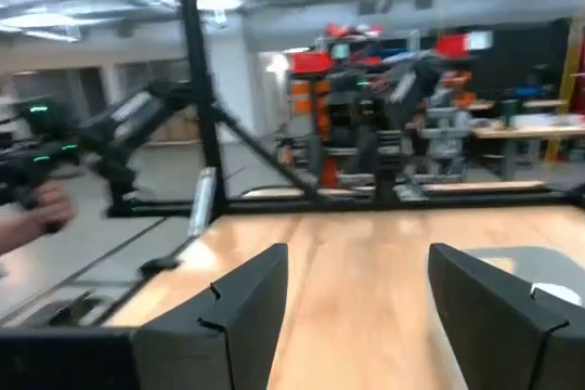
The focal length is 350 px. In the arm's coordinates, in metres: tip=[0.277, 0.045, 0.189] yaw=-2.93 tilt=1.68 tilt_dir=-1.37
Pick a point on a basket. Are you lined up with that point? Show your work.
Basket: at (538, 270)
Where the gripper would land if lowered vertically: below the picture
Error right in the picture ~ 0.200 m
Error up in the picture ~ 0.228 m
Picture right, in the arm's axes = (cos(yaw), sin(yaw)) = (cos(-2.93), sin(-2.93)) = (-0.978, -0.210)
Picture up, in the arm's axes = (-sin(yaw), cos(yaw)) = (0.210, -0.978)
Move = error right * picture right + error up * picture up = 0.200 * (-0.978, -0.210) + 0.228 * (0.210, -0.978) = (-0.148, -0.265) m
Target = tip + move = (0.277, 0.045) + (-0.148, -0.265) = (0.129, -0.220) m
Length of the move = sqrt((-0.148)**2 + (-0.265)**2) = 0.304 m
Lined up (within 0.02 m)? 0.304 >= 0.02, so no
